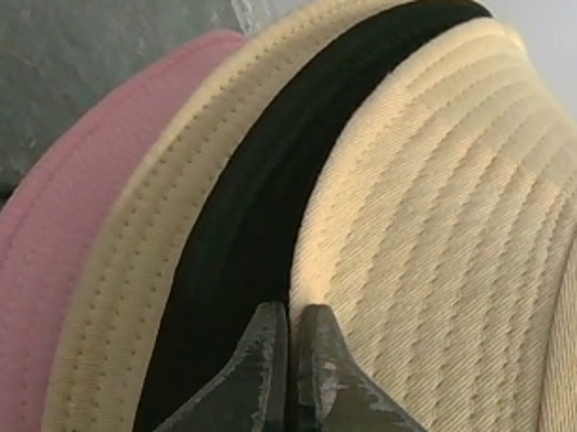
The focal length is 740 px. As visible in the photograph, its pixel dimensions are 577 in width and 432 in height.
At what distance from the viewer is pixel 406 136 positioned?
0.175m

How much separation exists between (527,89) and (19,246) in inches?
5.45

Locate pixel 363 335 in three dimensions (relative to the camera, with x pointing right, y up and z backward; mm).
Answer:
(16, -26, -157)

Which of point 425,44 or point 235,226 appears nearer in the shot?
point 235,226

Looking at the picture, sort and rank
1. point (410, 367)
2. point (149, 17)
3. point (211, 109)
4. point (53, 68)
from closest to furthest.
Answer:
point (410, 367)
point (211, 109)
point (53, 68)
point (149, 17)

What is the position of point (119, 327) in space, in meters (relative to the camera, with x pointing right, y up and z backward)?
(-0.036, -0.024, -0.156)

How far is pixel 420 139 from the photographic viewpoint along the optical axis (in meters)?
0.176

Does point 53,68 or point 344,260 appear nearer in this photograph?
point 344,260

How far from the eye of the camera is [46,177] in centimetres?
18.5

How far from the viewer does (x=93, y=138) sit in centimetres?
19.0

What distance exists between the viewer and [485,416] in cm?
15.6

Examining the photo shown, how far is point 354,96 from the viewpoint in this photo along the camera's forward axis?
17.9 centimetres

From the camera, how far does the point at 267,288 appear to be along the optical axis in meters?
0.156

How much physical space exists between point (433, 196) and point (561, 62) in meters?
0.458

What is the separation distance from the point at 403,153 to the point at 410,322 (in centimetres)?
4.0

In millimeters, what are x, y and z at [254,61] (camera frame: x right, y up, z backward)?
(-8, 39, -185)

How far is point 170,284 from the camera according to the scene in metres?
0.160

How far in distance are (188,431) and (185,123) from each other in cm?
10.4

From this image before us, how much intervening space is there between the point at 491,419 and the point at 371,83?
8.4 centimetres

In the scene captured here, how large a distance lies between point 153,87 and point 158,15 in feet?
0.835

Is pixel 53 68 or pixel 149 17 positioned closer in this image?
pixel 53 68

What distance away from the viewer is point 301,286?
149 mm

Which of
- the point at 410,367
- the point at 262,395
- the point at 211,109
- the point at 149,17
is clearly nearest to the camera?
the point at 262,395
